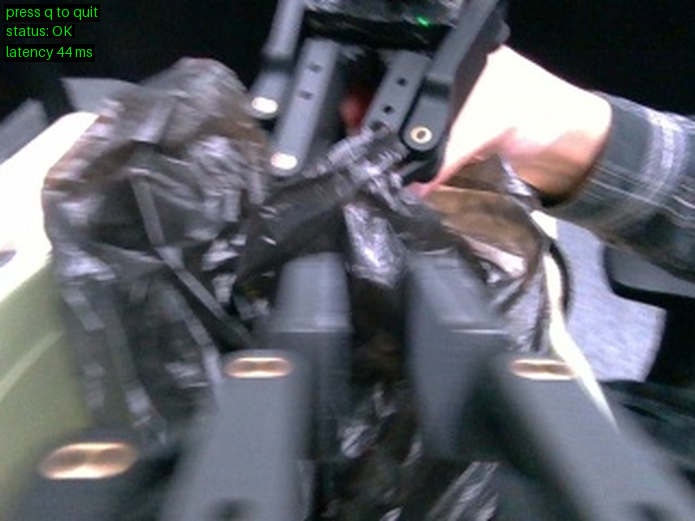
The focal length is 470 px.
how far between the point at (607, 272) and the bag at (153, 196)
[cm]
About 48.5 centimeters
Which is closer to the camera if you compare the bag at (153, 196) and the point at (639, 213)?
The bag at (153, 196)
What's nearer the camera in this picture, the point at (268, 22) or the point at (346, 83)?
The point at (346, 83)
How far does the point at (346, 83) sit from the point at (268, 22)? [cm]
About 121.2 centimeters
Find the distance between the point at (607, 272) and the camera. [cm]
About 48.7 centimeters
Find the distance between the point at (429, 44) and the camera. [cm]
About 15.2 centimeters
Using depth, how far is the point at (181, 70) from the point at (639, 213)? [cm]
About 24.4 centimeters
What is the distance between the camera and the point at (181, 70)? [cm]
About 14.1 centimeters
